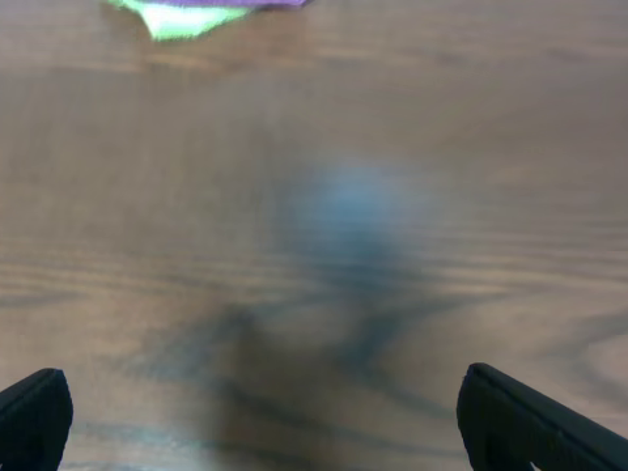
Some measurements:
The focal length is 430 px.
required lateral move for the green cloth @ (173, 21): left
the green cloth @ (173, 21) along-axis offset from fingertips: 297mm
